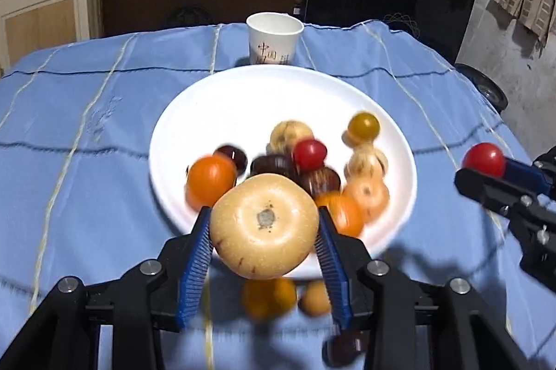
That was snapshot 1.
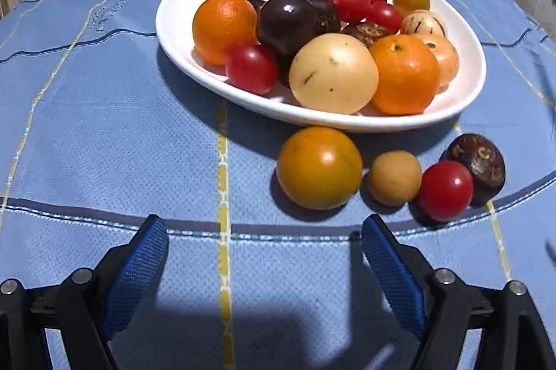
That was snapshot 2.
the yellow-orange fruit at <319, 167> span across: 0.038 metres
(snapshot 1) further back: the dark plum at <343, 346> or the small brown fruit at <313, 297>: the small brown fruit
